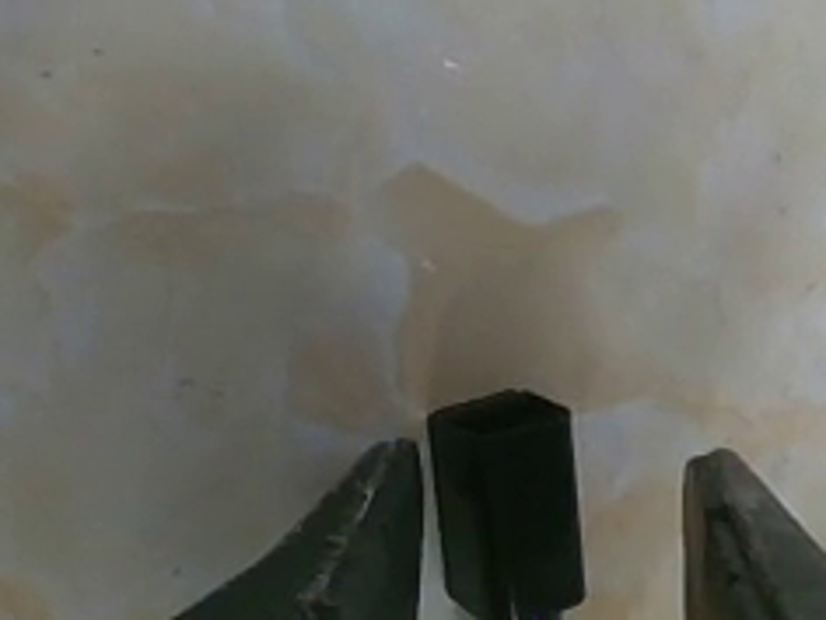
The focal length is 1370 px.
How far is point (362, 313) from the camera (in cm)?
14.9
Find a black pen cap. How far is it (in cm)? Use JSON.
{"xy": [505, 530], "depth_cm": 15.0}
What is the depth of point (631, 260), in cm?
16.6
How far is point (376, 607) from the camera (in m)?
0.115
